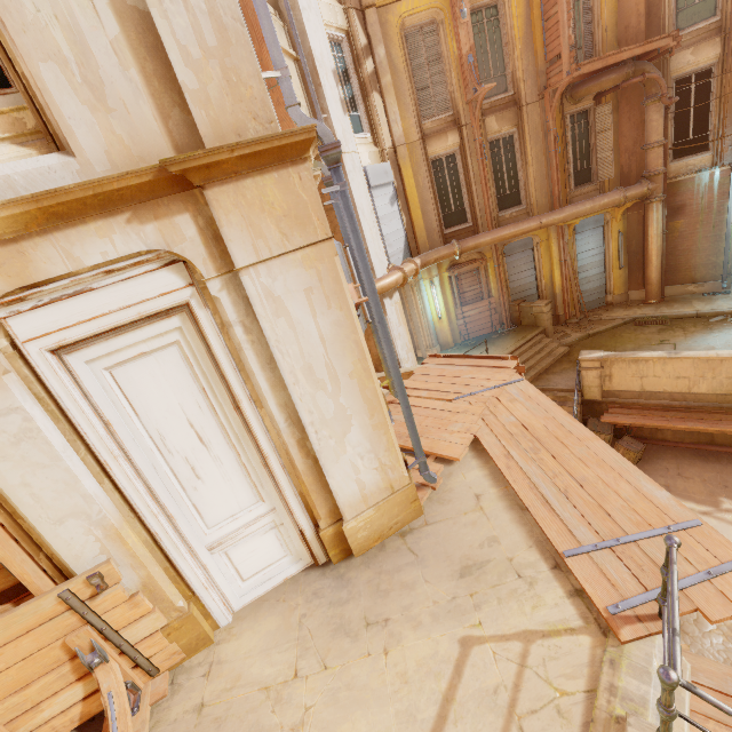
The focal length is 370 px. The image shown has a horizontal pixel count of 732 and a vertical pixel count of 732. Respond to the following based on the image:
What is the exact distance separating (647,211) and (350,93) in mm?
11666

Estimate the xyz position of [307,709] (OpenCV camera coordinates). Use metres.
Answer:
(-0.55, 3.20, 3.41)

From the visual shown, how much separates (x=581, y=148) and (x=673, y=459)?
11693 millimetres

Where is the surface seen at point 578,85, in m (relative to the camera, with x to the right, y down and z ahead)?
(7.31, -9.67, 12.61)

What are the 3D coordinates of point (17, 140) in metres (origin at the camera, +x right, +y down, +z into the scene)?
(-2.80, -1.82, 2.95)

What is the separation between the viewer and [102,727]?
149 inches

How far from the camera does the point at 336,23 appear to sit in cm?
1077

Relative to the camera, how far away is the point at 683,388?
10.1 m

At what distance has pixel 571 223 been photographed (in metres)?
14.2

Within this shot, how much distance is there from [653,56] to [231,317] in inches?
656

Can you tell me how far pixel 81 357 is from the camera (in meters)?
3.26

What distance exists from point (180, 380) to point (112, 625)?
258 cm

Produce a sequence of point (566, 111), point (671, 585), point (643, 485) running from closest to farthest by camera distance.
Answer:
1. point (671, 585)
2. point (643, 485)
3. point (566, 111)

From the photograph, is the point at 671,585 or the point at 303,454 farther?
the point at 303,454

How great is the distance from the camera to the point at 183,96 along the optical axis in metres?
3.12

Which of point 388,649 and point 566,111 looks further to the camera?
point 566,111

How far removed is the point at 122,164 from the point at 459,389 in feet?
20.9

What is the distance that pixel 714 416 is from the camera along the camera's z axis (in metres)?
9.72

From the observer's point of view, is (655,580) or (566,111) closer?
(655,580)

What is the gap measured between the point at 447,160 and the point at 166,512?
14.5 m

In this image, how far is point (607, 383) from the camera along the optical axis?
1109 cm

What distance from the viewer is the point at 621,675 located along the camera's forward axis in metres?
2.94

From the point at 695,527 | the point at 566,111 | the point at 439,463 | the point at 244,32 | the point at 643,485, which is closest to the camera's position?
the point at 244,32
